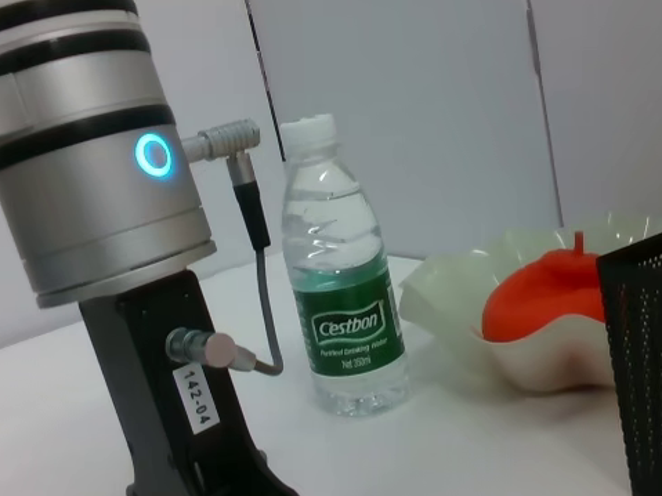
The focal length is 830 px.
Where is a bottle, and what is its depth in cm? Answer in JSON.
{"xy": [333, 245], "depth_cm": 47.8}
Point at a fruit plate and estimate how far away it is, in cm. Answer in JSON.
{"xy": [447, 293], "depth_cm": 57.3}
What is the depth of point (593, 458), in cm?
40.5
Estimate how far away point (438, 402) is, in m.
0.500
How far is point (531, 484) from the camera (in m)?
0.395
